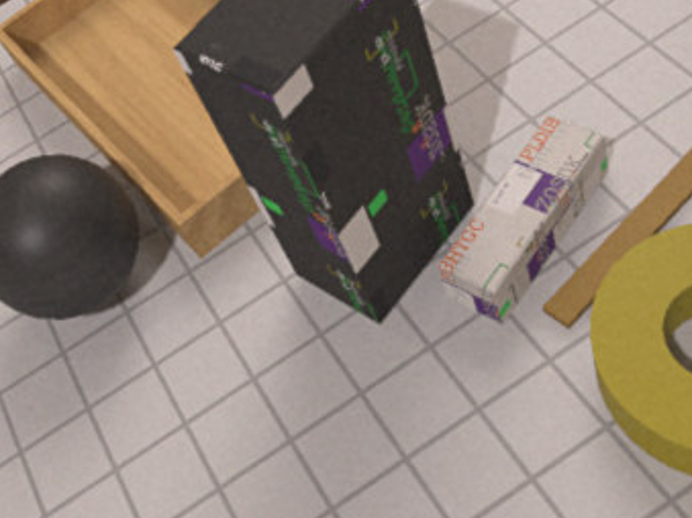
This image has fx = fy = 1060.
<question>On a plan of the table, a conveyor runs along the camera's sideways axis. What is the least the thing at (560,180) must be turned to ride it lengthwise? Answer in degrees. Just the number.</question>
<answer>53</answer>
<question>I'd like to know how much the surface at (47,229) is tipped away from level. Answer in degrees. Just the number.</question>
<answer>38</answer>
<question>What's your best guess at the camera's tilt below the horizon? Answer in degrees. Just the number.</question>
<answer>54</answer>
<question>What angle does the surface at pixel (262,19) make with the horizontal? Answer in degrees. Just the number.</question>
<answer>0</answer>
